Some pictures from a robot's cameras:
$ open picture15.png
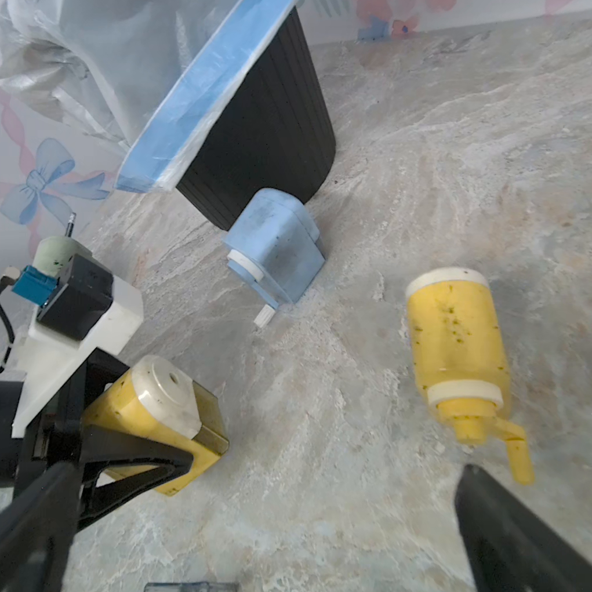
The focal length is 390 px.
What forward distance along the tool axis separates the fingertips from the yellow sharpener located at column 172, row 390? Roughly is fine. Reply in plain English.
The approach depth from the fingertips to the yellow sharpener located at column 172, row 390 is about 13 cm.
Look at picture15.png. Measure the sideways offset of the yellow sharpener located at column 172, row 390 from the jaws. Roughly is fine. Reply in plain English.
To line the gripper up with the yellow sharpener located at column 172, row 390, it needs to move 7 cm left.
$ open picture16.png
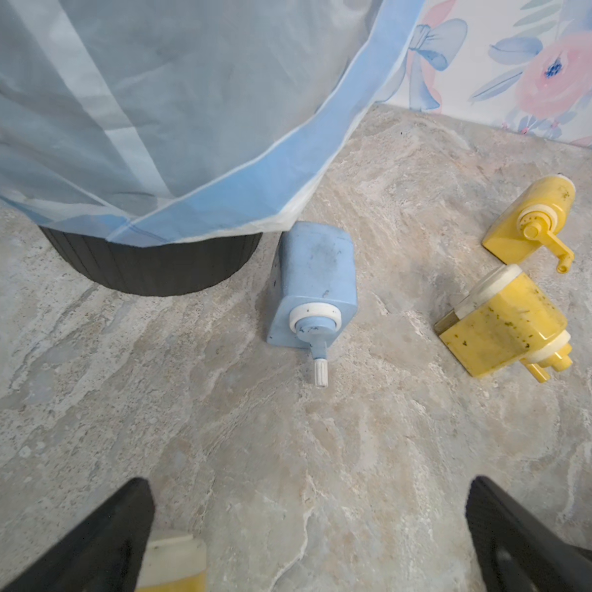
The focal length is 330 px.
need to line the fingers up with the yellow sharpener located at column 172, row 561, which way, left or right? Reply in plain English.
The yellow sharpener located at column 172, row 561 is positioned to the gripper's left.
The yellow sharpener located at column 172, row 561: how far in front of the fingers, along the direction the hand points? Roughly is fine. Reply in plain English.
The axial distance from the jaws to the yellow sharpener located at column 172, row 561 is 1 cm.
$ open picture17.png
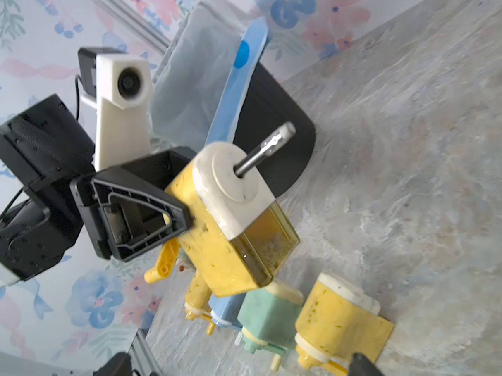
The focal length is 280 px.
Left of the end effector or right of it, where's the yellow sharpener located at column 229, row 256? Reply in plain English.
With respect to the fingers, the yellow sharpener located at column 229, row 256 is located on the left.
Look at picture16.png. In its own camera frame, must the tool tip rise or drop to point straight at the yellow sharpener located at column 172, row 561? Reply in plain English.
For the jaws to point directly at the yellow sharpener located at column 172, row 561, the camera frame direction is down.
